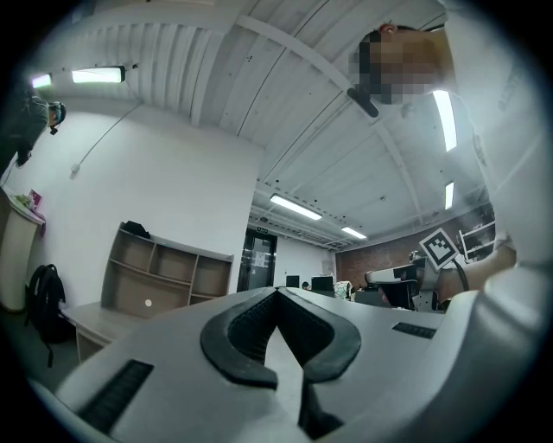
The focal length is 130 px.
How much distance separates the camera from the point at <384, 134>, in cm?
The scene depth at the point at <384, 134> is 112.4 cm.

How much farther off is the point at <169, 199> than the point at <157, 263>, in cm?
With the point at <157, 263> set to zero depth, the point at <169, 199> sits at 18.0 cm.

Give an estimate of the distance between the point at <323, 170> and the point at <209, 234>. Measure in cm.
Between the point at <323, 170> and the point at <209, 234>, the distance is 191.8 cm.

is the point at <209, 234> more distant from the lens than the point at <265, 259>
no

